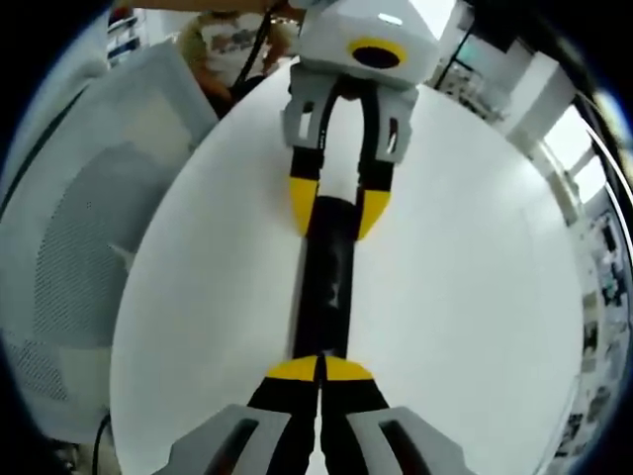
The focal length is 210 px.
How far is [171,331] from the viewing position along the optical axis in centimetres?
13.0

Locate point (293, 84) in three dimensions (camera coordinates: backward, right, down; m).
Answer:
(-0.107, -0.017, -0.115)

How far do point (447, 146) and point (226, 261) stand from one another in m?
0.381

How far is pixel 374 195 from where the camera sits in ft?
0.488

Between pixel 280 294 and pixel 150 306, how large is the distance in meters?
0.118

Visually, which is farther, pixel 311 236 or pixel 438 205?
pixel 438 205

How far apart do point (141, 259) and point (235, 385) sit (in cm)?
14.1

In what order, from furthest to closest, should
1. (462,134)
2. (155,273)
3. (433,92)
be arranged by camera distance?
(433,92) → (462,134) → (155,273)

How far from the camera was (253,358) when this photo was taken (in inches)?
5.33

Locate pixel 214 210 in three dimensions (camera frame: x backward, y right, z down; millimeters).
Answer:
(-174, -97, -40)

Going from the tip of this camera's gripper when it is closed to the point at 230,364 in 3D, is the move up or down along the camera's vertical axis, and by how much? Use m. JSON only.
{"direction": "down", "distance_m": 0.028}

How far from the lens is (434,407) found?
0.441ft

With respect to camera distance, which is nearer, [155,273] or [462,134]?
[155,273]

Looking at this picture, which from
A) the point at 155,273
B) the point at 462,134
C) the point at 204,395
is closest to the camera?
the point at 204,395

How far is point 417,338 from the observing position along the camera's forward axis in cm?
15.8

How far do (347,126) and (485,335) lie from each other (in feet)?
1.047

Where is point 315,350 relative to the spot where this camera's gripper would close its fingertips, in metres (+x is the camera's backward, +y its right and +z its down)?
(-0.001, -0.014, 0.009)

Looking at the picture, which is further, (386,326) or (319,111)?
(386,326)

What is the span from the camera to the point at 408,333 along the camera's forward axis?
159 mm

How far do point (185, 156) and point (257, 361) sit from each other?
271 millimetres

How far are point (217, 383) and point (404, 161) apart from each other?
310mm

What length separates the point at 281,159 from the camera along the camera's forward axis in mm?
207

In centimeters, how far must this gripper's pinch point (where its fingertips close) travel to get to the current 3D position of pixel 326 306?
2.5

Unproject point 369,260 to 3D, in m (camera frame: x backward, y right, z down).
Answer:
(-0.178, 0.044, 0.006)

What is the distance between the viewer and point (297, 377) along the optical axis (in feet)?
0.259

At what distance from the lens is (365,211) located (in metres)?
0.157

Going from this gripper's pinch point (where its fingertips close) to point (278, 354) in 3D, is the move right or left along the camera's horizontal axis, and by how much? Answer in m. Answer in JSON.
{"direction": "left", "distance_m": 0.041}
